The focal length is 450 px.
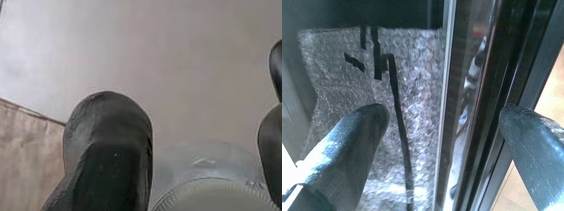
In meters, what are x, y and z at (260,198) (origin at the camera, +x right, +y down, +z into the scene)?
(0.019, 0.015, 0.072)

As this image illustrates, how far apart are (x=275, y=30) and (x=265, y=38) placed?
1.7cm

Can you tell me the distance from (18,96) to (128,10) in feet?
0.750

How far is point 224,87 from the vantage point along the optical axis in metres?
0.630

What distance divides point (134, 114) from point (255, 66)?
54.6 cm

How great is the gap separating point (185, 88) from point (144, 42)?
0.088 metres

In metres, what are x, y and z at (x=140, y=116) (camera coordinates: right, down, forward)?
(0.000, 0.002, 0.094)

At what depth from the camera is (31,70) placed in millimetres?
710

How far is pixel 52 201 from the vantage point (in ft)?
0.240

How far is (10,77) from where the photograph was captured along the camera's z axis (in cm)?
72.2

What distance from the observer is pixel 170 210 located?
0.073m

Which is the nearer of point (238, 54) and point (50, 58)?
point (238, 54)

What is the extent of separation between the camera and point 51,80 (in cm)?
70.4

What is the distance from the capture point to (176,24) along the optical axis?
2.060 ft

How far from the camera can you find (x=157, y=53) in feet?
2.117

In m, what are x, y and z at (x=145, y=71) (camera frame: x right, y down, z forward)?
(0.008, -0.049, 0.657)

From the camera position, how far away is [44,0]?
67.5 cm

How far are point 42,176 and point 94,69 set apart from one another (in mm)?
202

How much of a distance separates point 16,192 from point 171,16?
1.288 feet
